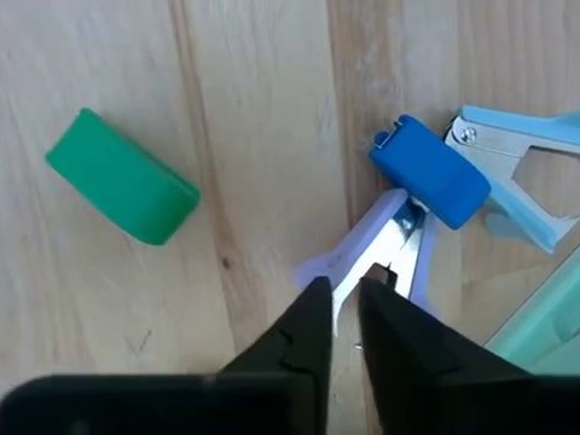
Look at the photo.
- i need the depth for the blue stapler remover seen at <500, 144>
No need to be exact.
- 5 inches
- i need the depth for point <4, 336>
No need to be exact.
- 5 inches
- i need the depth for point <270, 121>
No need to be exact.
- 5 inches
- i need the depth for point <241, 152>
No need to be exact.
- 5 inches
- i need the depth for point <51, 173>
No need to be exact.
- 4 inches
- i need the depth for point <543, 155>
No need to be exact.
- 6 inches
